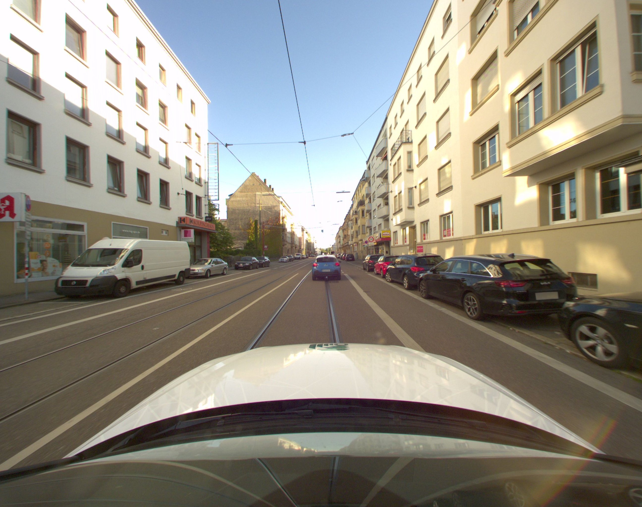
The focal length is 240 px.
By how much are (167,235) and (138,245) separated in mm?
9012

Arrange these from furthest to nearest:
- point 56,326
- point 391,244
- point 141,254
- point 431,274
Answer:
1. point 391,244
2. point 141,254
3. point 431,274
4. point 56,326

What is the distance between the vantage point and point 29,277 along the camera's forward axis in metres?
8.74

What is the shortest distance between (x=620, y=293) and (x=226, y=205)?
230ft

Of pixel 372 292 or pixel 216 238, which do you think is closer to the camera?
pixel 372 292

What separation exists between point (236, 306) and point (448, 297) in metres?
6.21

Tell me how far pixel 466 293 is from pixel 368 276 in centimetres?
1020

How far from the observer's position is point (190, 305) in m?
7.54

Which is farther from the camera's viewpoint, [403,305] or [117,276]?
[117,276]

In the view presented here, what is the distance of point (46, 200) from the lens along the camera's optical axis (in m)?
10.7

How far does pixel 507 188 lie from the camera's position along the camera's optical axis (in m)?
10.1

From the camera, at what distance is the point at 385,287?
10673 mm

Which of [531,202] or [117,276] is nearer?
[531,202]

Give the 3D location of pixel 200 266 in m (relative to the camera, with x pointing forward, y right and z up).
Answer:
(16.74, -8.72, -1.03)

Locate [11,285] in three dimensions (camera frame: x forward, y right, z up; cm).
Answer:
(941, -1230, -130)

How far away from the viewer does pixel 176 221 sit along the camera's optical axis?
19757mm

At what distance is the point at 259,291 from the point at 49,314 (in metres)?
6.06

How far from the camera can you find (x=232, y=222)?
65020 millimetres

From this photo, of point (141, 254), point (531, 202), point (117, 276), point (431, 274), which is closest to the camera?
point (431, 274)

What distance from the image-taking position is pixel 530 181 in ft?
29.1

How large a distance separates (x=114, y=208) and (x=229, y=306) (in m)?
12.3

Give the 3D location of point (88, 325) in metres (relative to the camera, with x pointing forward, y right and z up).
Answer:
(5.52, -5.46, -1.66)

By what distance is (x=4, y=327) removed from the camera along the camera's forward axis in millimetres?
5675
